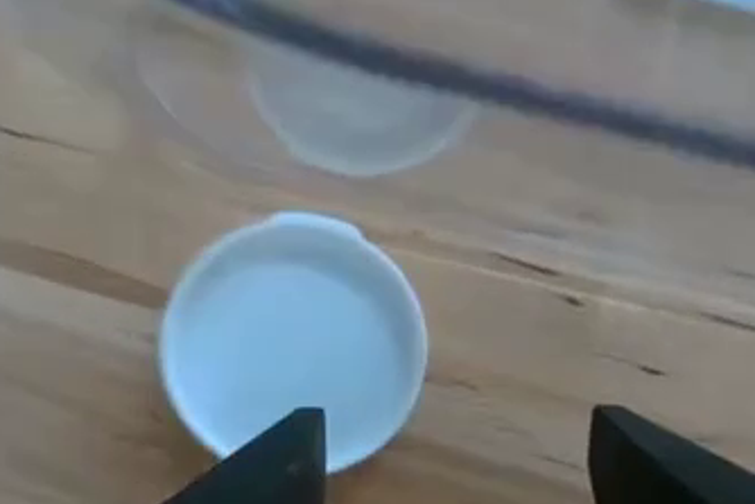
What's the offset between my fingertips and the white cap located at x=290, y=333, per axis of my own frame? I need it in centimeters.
2.9 centimeters left, 0.8 centimeters up, 1.9 centimeters forward
